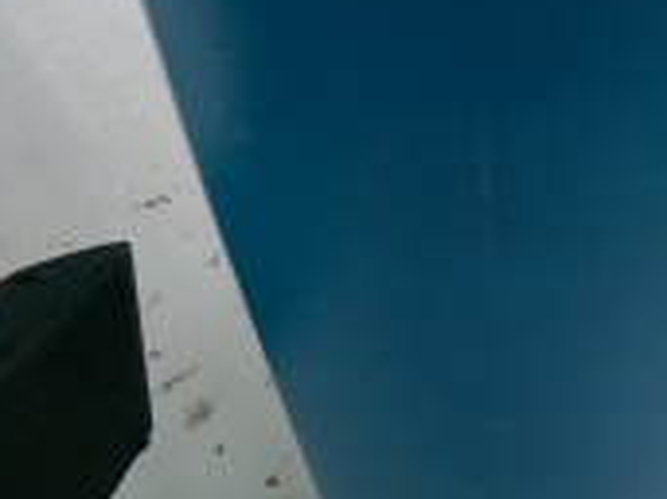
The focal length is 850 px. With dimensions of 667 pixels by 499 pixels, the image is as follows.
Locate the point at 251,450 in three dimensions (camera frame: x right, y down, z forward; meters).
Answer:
(-0.016, 0.040, 0.175)

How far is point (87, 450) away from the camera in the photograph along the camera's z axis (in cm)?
8.4

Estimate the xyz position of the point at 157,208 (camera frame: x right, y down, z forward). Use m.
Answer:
(-0.043, -0.010, 0.222)

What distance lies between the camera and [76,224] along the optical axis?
224 mm

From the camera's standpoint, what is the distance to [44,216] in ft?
0.744

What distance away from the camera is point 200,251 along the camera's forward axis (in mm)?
210

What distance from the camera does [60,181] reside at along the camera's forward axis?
0.234 metres

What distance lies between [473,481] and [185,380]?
0.133m

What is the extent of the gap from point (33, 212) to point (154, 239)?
0.117 feet

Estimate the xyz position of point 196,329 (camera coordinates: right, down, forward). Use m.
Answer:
(-0.029, 0.018, 0.196)

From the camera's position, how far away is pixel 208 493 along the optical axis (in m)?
0.171

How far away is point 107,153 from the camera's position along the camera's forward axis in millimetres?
238

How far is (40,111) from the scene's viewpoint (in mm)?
254

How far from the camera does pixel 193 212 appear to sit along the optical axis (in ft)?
0.720
